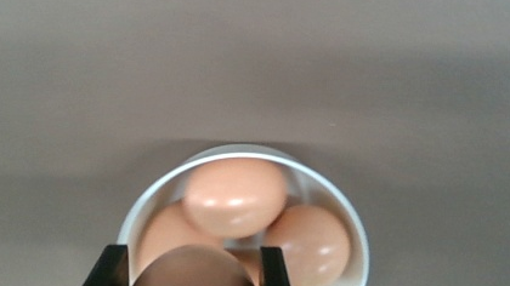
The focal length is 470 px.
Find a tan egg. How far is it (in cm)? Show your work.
Position in the image: (311, 235)
Edges: (286, 209), (334, 281)
Apparent span = √((334 − 286)² + (281 − 209)²) = 87 px
Real span ≈ 4.0 cm
Depth = focal length × real span / apparent span = 470 × 4.0 / 87 = 21.6 cm
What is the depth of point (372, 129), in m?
0.252
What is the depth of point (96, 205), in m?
0.267
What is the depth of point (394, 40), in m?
0.240
